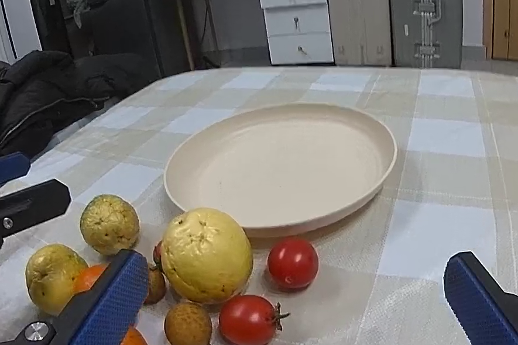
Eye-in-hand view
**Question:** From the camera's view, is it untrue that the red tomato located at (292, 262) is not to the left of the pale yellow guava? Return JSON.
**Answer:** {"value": "no"}

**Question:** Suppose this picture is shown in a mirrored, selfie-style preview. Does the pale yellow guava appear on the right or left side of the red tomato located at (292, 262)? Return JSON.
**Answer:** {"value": "right"}

